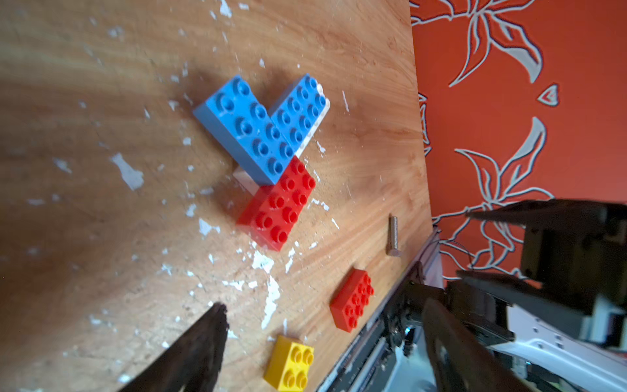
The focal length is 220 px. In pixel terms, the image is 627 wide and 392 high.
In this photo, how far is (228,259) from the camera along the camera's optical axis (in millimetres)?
165

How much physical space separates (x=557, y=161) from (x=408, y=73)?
1.210ft

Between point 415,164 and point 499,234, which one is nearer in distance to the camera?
point 415,164

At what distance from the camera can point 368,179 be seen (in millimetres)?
340

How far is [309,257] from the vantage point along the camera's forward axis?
23.1cm

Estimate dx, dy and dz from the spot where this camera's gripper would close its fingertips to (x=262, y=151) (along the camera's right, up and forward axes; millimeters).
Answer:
(-37, 75, 52)

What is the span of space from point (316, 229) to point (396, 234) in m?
0.196

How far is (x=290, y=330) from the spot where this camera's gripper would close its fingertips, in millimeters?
134

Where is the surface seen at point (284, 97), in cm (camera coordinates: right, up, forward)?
(-2.6, 6.9, 17.4)

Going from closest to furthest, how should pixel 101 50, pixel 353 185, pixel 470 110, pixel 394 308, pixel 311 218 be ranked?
pixel 101 50
pixel 311 218
pixel 353 185
pixel 394 308
pixel 470 110

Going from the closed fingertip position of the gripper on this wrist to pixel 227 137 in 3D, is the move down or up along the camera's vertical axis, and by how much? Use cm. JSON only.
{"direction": "up", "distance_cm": 8.1}

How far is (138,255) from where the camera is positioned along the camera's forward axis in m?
0.125

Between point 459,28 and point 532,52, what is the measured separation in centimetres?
16.6

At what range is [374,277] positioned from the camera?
0.335 meters

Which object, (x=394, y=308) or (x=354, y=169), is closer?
(x=354, y=169)

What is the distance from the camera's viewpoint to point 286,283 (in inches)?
8.08

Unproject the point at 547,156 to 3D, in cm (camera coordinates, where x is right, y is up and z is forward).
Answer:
(51.1, 6.9, 48.6)

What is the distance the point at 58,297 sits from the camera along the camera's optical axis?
0.335ft

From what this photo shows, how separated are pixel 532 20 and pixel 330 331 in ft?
2.294

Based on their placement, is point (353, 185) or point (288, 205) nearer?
point (288, 205)

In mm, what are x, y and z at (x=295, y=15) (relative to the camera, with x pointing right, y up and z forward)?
(-23, 175, 235)

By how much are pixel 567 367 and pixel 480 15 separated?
65.1 centimetres

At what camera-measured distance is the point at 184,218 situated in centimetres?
14.3

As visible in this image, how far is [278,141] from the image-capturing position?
159 millimetres

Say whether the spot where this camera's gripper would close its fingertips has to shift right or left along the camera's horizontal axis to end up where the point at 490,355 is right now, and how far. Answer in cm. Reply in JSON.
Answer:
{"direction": "right", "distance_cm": 5.2}

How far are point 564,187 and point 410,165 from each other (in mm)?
332

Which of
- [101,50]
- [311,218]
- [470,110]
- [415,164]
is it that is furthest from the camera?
[470,110]
